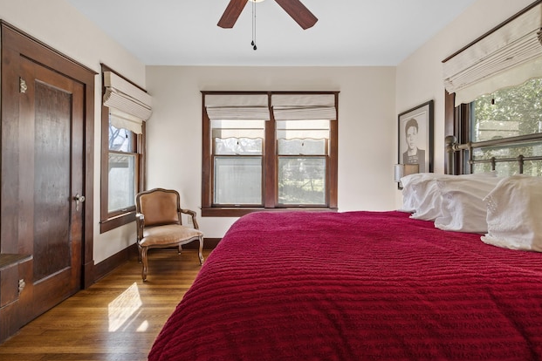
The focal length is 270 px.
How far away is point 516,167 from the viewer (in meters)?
2.13

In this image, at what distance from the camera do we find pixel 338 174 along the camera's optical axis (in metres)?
4.05

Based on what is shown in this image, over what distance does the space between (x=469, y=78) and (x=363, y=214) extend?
157 centimetres

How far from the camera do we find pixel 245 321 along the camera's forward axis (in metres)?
0.88

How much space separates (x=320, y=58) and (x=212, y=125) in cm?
180

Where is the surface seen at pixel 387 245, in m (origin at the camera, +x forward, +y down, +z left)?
(1.42, 0.34, -0.60)

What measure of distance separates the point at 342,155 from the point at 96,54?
3.29m

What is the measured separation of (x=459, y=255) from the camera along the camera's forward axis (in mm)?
1206

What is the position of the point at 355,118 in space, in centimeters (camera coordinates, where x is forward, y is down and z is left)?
(401, -92, -124)

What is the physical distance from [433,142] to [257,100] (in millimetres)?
2314

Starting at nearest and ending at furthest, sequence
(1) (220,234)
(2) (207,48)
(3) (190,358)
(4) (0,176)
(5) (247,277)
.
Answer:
(3) (190,358) < (5) (247,277) < (4) (0,176) < (2) (207,48) < (1) (220,234)

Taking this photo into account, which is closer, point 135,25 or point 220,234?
point 135,25

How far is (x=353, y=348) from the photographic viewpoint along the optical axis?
850mm

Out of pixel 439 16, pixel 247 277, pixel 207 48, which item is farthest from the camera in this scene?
pixel 207 48

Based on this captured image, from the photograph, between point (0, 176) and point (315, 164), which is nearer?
point (0, 176)

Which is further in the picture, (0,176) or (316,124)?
(316,124)

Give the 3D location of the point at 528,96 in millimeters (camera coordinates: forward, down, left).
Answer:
(2056, -634, -1937)

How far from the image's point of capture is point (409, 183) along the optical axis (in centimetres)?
246

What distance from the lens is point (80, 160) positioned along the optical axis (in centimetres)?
275

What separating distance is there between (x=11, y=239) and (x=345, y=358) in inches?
95.6

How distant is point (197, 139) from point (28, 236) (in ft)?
7.53

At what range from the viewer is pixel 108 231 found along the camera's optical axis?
3.26m

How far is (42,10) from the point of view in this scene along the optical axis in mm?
2287
